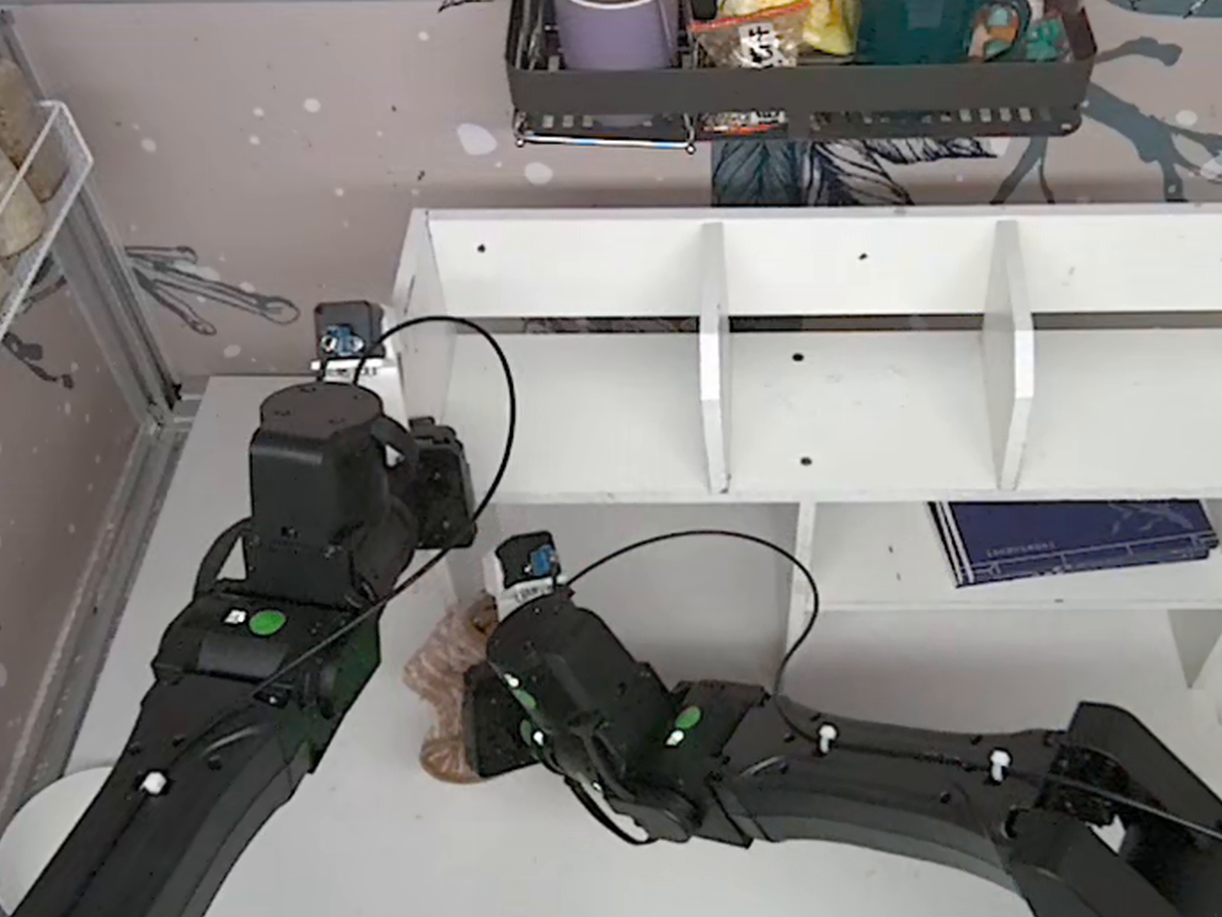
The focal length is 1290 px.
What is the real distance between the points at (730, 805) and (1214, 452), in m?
0.411
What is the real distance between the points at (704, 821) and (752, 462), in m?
0.250
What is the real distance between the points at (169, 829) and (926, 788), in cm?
32.0
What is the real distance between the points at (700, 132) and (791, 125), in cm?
6.3
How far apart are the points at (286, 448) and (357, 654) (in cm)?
10.0
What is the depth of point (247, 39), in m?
1.028
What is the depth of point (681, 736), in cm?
70.0
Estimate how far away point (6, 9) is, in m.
0.966
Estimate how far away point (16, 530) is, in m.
1.047
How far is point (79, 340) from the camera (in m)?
1.161
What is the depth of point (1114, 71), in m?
1.057
